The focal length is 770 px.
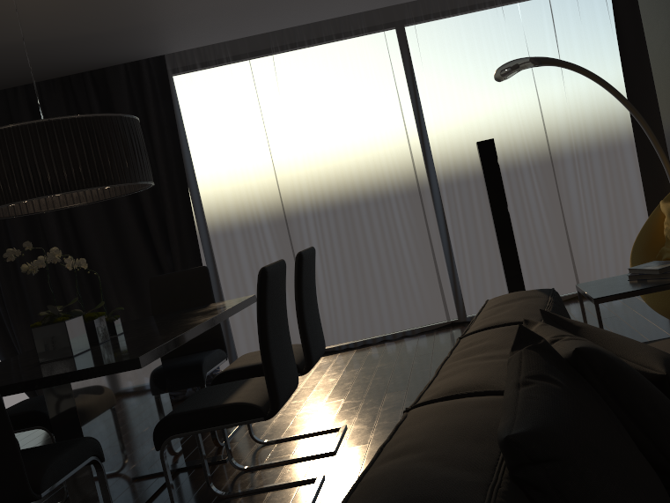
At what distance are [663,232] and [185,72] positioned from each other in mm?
3831

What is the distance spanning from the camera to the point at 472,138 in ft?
20.1

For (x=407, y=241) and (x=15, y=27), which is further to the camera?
(x=407, y=241)

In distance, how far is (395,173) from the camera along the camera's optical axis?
621 cm

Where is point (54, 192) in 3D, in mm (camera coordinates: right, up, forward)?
(-1120, 238, 3220)

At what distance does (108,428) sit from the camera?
11.2ft

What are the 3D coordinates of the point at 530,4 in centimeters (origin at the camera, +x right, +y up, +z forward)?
(156, 197, 604)

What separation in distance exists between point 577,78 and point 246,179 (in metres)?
2.78

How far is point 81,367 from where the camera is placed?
285cm

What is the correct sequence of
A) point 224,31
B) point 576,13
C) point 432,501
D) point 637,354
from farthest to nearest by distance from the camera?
point 576,13
point 224,31
point 637,354
point 432,501

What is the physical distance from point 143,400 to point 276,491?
858mm

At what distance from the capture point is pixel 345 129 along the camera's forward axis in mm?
6178

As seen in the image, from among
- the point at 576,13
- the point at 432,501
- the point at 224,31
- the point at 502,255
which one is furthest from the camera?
the point at 576,13

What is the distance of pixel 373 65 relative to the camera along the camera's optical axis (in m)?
6.11

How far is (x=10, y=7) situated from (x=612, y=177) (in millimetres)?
4428

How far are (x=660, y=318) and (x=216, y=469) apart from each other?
2.90m

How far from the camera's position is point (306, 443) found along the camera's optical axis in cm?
396

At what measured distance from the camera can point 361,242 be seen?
20.5 ft

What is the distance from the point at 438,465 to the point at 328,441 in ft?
9.01

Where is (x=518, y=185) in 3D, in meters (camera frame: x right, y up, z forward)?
(1.47, 0.53, 6.12)

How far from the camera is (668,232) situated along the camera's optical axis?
448 centimetres

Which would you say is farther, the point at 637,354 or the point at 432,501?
the point at 637,354

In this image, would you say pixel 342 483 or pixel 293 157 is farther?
pixel 293 157
